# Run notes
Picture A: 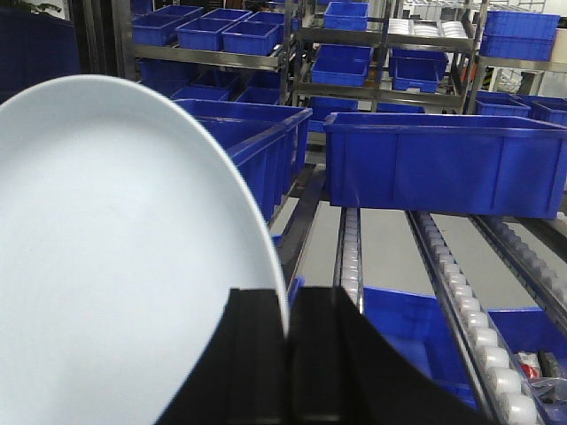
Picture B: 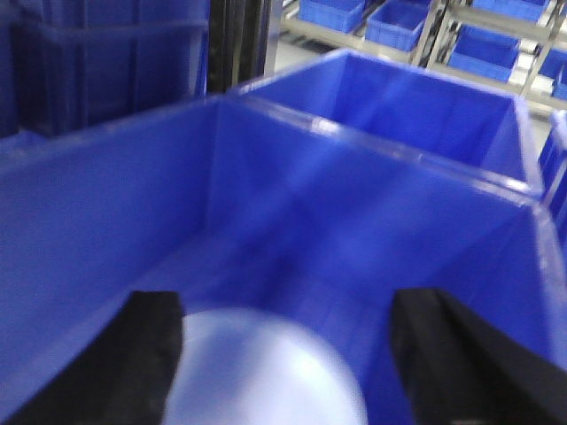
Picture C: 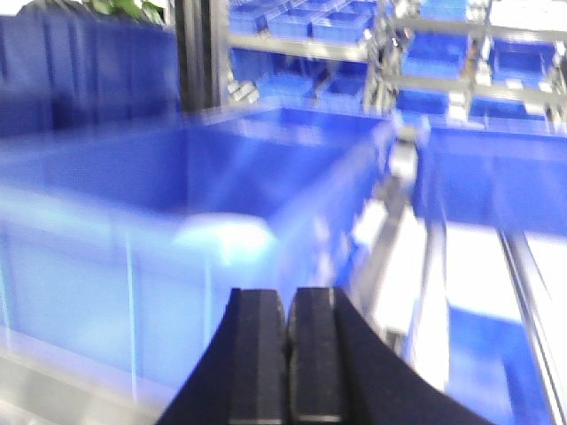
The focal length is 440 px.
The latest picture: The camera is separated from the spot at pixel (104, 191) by 0.574 m.
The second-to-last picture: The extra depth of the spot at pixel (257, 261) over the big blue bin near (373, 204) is 0.072 m.
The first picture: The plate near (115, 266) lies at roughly 0.154 m from the camera.
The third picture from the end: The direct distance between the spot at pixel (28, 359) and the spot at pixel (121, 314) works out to 0.044 m.
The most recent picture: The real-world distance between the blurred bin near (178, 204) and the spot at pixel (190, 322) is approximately 0.458 m.
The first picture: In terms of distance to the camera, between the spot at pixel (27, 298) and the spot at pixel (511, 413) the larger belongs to the spot at pixel (511, 413).
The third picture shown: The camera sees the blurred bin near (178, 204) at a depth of 0.759 m.
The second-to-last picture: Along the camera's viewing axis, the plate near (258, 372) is 0.341 m out.
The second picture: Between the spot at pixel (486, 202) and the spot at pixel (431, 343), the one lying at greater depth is the spot at pixel (486, 202).
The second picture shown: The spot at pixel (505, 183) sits 0.408 m from the camera.
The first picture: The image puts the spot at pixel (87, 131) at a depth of 0.157 m.
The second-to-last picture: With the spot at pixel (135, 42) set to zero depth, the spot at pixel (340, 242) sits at -0.161 m.
